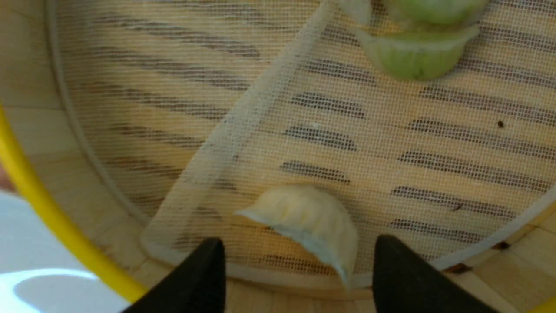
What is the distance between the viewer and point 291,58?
0.16 m

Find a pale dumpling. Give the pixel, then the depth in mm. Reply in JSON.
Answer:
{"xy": [308, 217], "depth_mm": 161}

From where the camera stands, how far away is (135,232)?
0.15m

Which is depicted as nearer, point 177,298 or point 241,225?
point 177,298

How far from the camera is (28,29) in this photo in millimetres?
142

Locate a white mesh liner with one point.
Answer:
(269, 108)

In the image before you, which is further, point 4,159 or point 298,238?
point 298,238

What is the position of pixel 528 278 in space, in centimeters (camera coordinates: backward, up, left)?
(-14.5, -4.2, -8.9)

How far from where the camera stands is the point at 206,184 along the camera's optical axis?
0.17m

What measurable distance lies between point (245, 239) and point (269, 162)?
0.114ft

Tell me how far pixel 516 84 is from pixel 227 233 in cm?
13.3

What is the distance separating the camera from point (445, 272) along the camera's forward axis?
6.57 inches

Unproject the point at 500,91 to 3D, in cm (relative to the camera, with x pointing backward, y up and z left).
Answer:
(-15.9, 2.9, -8.6)

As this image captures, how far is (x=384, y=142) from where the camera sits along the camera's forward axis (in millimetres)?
163

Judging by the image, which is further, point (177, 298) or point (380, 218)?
point (380, 218)

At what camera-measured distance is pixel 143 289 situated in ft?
0.40

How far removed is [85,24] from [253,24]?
6.8cm

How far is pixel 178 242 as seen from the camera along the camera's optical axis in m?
0.16

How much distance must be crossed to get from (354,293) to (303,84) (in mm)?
91

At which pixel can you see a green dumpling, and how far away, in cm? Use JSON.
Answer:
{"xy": [412, 56], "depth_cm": 14.2}
